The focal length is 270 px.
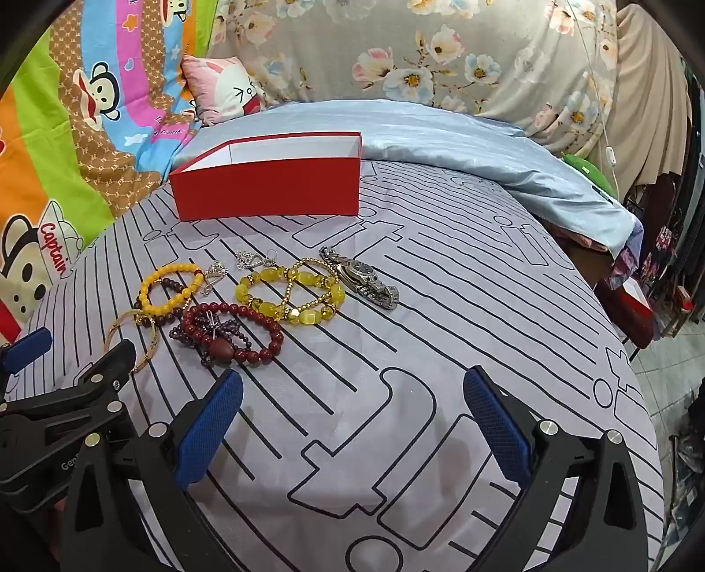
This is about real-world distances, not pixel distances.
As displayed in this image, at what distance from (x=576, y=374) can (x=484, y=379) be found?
124mm

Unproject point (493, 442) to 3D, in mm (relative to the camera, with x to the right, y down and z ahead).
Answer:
(50, 52, 78)

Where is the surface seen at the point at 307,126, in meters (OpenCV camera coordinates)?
(-0.116, -0.425, 0.581)

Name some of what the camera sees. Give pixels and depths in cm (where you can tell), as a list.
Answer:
- pale blue blanket [463,145]
- red box [269,188]: 26.5 cm
- red beads [276,336]: 16.6 cm

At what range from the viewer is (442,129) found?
2.281ft

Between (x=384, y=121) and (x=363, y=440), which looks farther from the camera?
(x=384, y=121)

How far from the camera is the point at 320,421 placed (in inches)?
5.17

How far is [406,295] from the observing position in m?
0.203

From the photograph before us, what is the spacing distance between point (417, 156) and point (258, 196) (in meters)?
0.314

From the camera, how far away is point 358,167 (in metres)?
0.252

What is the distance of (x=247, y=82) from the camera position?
0.832 m

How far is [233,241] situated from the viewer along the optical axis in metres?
0.251

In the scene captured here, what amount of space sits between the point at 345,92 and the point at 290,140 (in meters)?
0.894

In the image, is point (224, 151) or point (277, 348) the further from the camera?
point (224, 151)

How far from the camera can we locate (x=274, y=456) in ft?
0.375

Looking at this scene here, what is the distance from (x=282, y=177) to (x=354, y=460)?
25.8cm

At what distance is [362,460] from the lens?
0.116 metres
